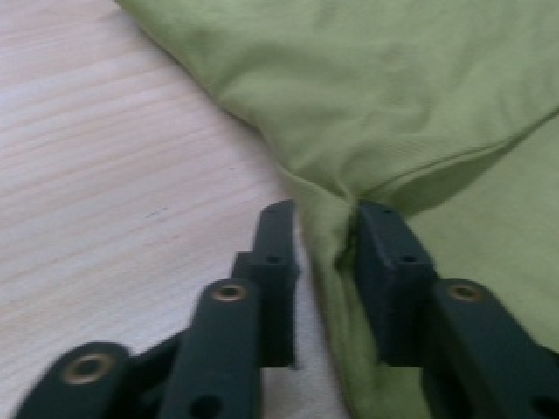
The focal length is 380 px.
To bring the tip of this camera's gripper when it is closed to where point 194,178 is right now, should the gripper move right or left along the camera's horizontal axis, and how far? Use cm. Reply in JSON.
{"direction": "left", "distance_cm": 4.1}

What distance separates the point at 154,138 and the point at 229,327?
0.093 meters

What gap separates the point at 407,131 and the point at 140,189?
0.283 ft

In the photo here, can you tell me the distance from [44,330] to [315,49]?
11.7cm

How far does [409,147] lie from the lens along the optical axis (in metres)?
0.106

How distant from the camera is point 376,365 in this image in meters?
0.082

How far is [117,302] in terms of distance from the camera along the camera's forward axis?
0.347 feet

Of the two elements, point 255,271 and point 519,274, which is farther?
point 519,274

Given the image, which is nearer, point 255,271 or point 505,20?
point 255,271

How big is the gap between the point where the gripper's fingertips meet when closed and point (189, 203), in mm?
44

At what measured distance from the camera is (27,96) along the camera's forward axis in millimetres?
143

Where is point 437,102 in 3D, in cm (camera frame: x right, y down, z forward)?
(5.5, -3.7, 12.9)

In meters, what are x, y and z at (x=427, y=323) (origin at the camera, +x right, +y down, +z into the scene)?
(0.027, 0.021, 0.069)

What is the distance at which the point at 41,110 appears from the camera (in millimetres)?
140

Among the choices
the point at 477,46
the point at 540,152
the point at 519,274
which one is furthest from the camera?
the point at 477,46

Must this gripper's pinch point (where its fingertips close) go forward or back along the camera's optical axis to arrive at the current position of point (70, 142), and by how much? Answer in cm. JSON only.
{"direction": "forward", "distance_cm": 2.1}

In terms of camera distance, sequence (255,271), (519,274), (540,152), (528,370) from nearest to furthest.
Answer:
(528,370) → (255,271) → (519,274) → (540,152)

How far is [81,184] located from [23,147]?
0.028 m

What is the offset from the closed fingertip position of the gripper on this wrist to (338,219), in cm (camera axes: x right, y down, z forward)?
(0.1, -0.4, -1.9)

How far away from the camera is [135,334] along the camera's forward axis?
10.2cm

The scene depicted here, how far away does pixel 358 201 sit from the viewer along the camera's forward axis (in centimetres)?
9.7

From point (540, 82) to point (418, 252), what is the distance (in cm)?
12.3

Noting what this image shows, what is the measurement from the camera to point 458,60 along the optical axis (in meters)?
0.147

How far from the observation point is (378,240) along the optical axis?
0.078 meters

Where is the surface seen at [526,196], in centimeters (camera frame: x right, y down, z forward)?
(8.3, -0.4, 12.4)

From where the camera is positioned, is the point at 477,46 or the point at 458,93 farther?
the point at 477,46

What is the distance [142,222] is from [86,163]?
0.104 ft
